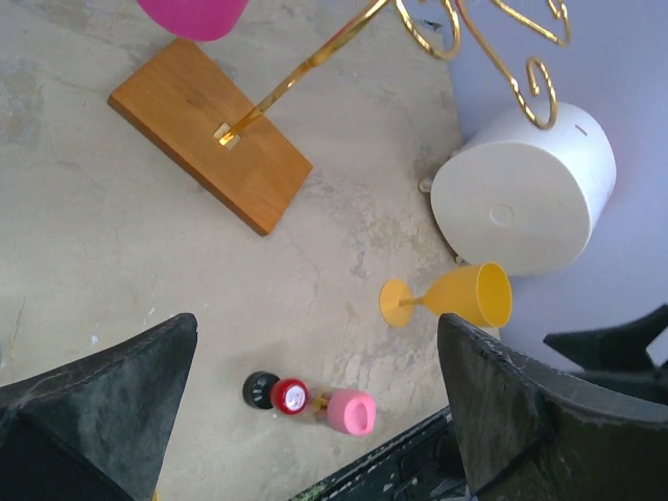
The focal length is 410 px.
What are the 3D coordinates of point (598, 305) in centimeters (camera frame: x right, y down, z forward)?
(45.9, 9.1, 71.1)

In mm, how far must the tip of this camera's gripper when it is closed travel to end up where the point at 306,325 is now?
377

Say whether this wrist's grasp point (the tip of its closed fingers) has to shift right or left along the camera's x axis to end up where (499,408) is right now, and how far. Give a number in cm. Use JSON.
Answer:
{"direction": "right", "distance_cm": 4.5}

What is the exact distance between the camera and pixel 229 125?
463 mm

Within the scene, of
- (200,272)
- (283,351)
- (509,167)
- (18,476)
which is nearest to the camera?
(18,476)

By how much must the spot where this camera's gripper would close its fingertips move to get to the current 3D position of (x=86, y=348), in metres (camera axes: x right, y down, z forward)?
(-0.219, 0.060, 0.213)

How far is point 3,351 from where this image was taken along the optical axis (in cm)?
32.4

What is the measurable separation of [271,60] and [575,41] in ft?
1.740

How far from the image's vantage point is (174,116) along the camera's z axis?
1.388 ft

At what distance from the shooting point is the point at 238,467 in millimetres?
434

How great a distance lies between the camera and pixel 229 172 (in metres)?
0.455

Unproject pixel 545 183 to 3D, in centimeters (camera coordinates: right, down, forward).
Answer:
(28.1, -9.7, 55.0)

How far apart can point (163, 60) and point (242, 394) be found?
369 millimetres

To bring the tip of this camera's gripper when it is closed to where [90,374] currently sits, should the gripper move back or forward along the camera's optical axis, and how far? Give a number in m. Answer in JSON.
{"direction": "back", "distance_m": 0.061}

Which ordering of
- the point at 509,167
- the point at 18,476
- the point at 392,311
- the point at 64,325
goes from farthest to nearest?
the point at 392,311 > the point at 509,167 > the point at 64,325 > the point at 18,476

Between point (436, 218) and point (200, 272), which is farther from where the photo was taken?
point (436, 218)

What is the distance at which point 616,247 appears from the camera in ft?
2.234

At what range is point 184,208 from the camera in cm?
43.7

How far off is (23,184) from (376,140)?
0.472 metres

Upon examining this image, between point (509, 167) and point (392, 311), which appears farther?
point (392, 311)

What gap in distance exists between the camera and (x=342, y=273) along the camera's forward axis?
56.8 centimetres

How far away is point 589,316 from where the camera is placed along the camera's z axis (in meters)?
0.723

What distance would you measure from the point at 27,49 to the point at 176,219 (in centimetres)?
19.6

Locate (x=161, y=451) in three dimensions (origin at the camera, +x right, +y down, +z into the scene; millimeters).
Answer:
(-52, 58, 118)

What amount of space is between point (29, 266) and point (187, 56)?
0.266m

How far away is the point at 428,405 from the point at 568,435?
0.627 metres

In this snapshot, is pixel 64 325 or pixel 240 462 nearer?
pixel 64 325
